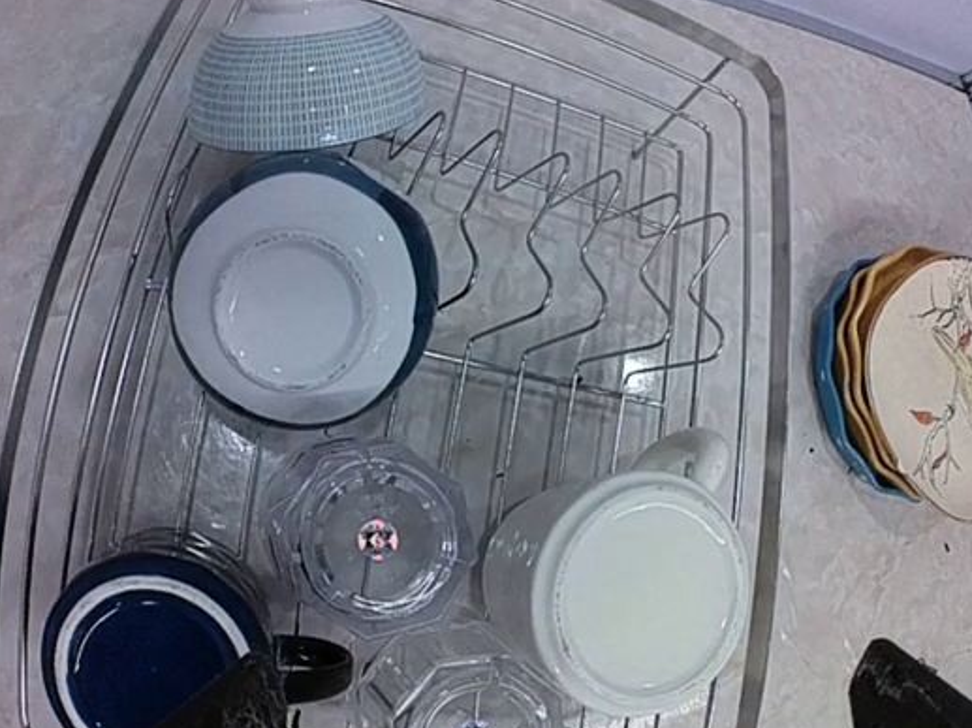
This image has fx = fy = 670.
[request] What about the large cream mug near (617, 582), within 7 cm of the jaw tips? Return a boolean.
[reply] false
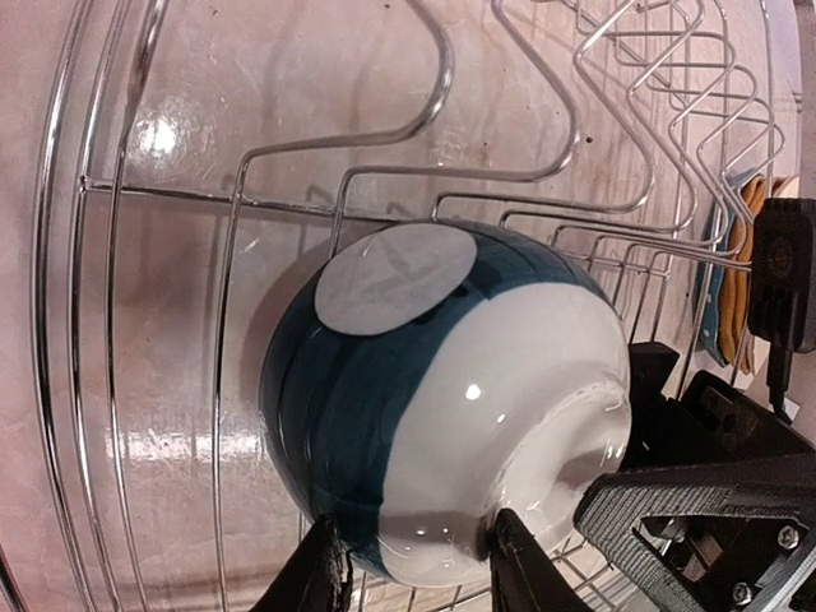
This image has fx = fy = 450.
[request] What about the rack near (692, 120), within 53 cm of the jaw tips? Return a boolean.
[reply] true
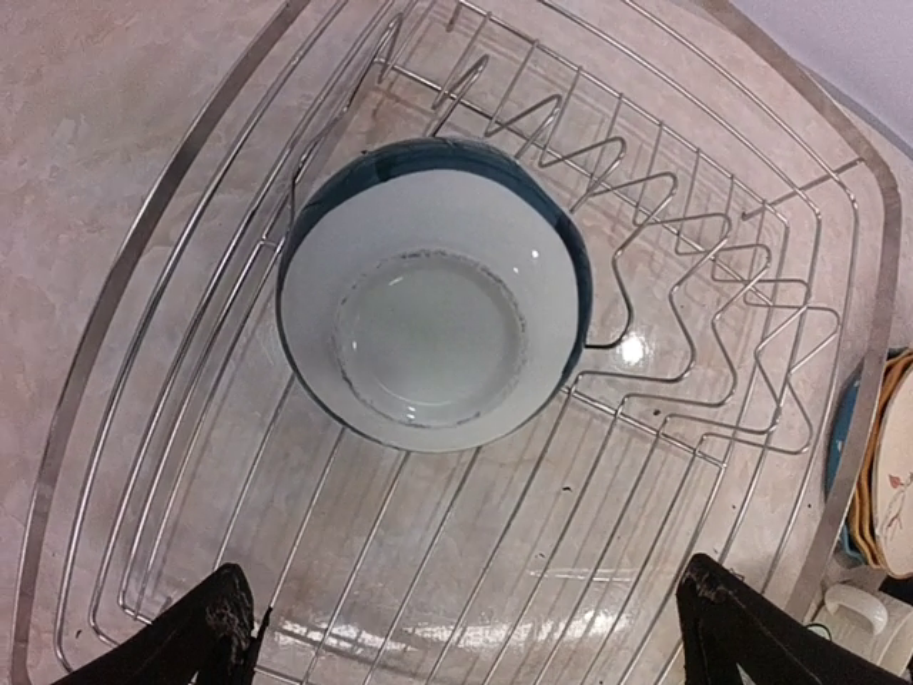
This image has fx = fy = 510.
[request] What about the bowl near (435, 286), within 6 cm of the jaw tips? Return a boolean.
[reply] false
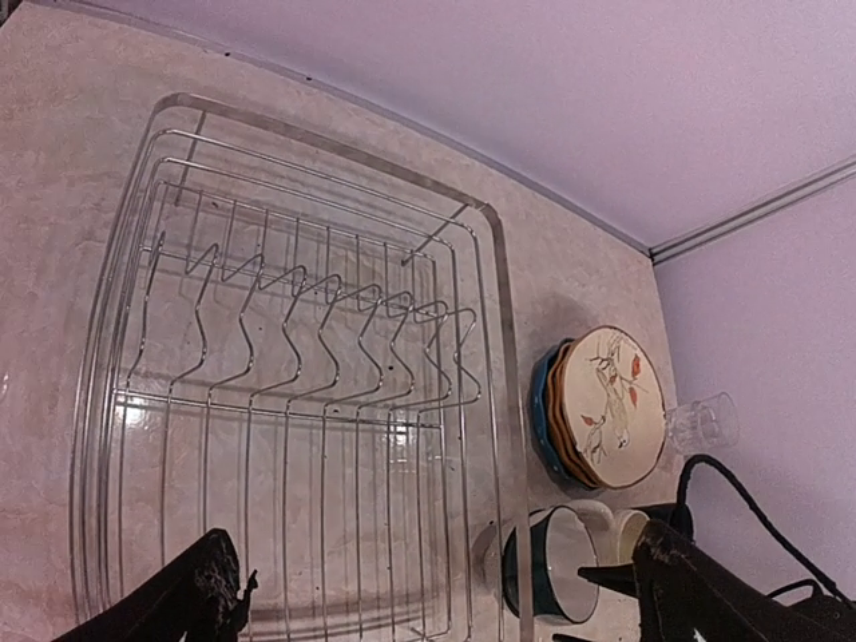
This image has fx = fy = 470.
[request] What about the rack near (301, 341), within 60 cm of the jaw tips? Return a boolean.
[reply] true
